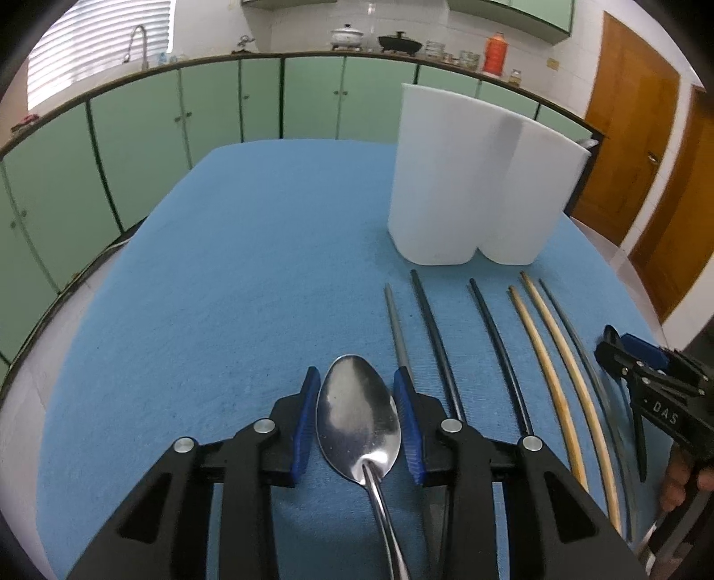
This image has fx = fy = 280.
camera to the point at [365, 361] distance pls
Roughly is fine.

It's about 12 centimetres away.

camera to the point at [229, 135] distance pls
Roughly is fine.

It's about 127 centimetres away.

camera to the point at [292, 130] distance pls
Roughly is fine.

It's about 168 centimetres away.

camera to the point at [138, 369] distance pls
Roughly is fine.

It's about 12 centimetres away.

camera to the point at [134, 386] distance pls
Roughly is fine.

It's about 11 centimetres away.

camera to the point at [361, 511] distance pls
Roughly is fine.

It's about 9 centimetres away.

